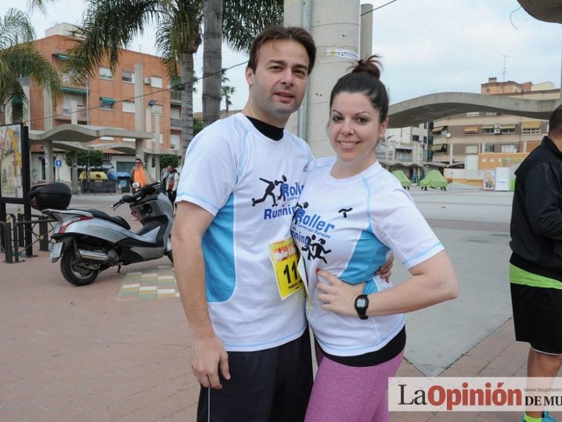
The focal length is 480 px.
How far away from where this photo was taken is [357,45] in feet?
9.69

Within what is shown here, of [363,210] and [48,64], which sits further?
[48,64]

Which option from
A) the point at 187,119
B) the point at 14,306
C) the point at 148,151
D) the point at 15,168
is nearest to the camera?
the point at 14,306

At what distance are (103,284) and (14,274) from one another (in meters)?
1.64

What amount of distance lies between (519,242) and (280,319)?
1671 millimetres

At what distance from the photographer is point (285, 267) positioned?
5.66 feet

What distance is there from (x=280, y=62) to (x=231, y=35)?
10857 mm

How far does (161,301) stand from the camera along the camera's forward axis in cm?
562

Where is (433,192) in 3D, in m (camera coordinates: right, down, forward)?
(11.07, -1.31, 34.57)

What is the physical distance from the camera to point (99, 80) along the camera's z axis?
4392 centimetres

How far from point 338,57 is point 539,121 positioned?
74.5m

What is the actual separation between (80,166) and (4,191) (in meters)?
32.6

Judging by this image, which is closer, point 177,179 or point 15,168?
point 15,168

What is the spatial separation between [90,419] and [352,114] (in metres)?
2.46

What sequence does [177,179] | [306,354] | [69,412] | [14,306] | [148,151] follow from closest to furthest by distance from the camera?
1. [306,354]
2. [69,412]
3. [14,306]
4. [177,179]
5. [148,151]

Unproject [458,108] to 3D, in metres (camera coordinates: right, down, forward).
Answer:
(4.93, -2.84, 13.18)

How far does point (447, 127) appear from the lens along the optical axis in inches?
3123

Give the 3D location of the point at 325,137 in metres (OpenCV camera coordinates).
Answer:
(0.28, -0.46, 2.99)

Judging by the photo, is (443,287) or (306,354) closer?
(443,287)

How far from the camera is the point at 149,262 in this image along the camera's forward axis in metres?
8.08

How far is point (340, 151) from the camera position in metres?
1.69

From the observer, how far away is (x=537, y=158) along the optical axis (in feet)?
8.59

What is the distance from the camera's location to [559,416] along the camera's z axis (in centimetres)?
294
